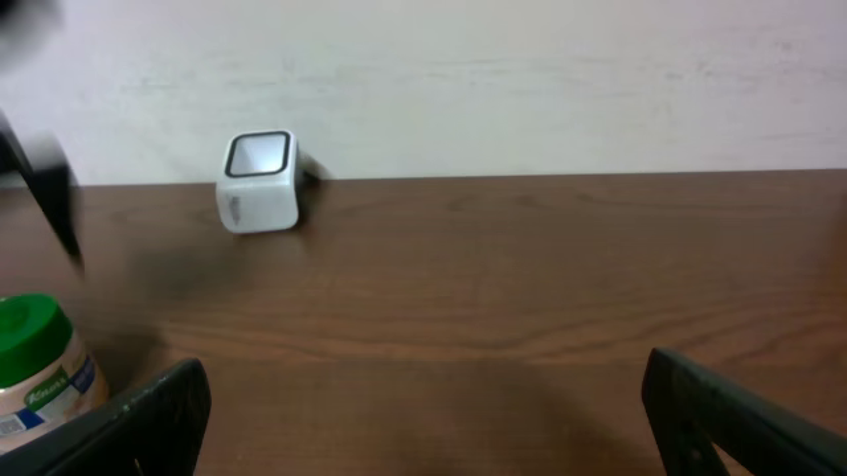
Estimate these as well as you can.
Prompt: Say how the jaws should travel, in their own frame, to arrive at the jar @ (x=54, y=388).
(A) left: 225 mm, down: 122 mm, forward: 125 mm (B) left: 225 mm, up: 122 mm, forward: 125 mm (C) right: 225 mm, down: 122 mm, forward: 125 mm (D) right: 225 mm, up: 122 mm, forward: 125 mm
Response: (A) left: 225 mm, down: 122 mm, forward: 125 mm

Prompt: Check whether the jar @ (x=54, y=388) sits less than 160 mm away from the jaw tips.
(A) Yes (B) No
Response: (B) No

